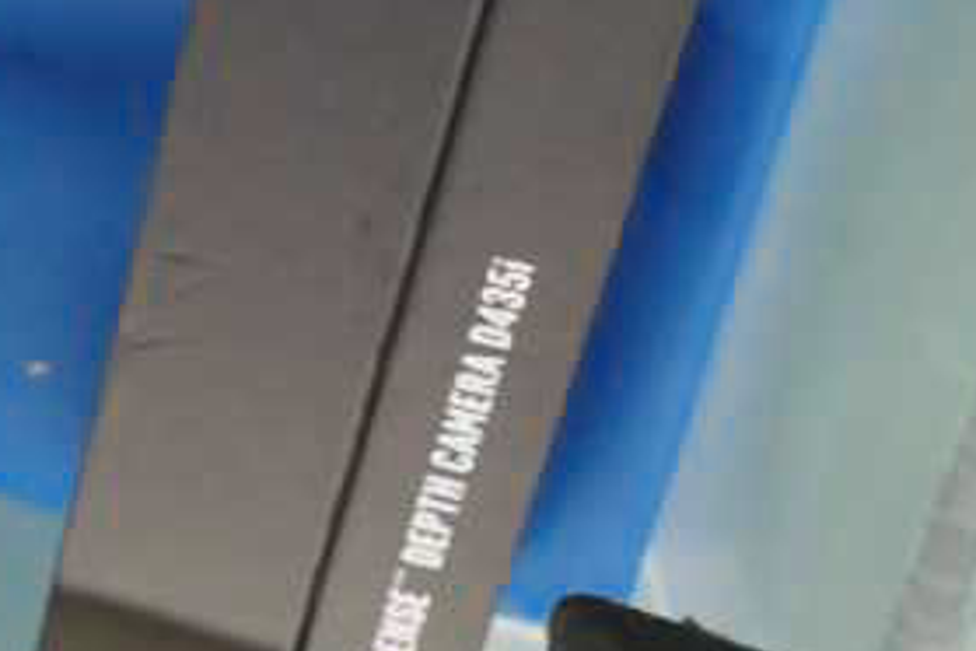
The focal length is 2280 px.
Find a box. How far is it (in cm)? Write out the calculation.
Pixel: (404, 281)
Opposite edges: (152, 190), (592, 315)
Apparent span = sqrt((592 - 152)^2 + (315 - 190)^2) = 457 px
Physical span: about 5.0 cm
Distance from the camera = focal length * physical span / apparent span = 2280 * 5.0 / 457 = 24.9 cm
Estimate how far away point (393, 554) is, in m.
0.262
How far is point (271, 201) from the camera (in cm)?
25.0
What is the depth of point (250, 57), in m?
0.246
